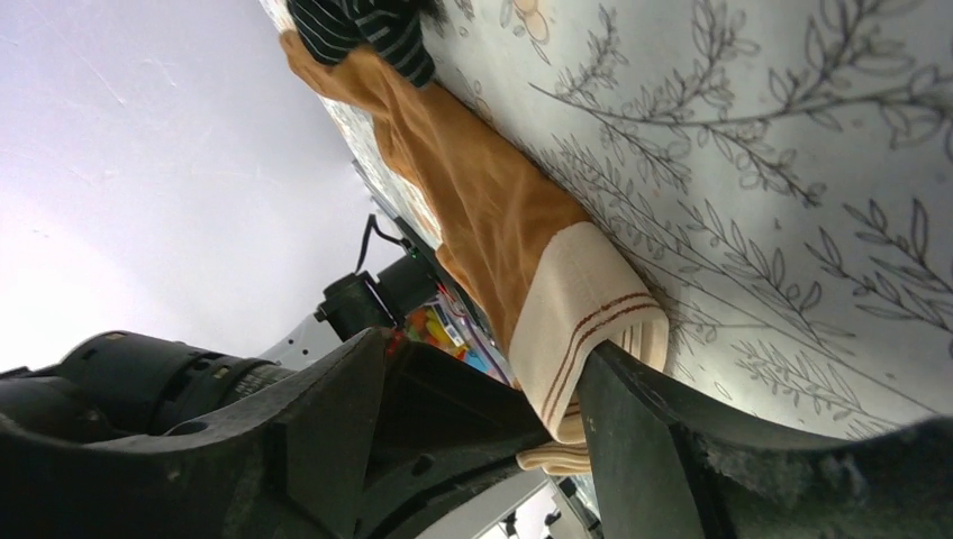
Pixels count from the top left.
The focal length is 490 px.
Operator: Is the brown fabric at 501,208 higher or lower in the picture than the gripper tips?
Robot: higher
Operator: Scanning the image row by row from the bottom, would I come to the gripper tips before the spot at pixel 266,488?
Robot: no
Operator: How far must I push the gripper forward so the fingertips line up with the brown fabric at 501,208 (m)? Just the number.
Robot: 0.046
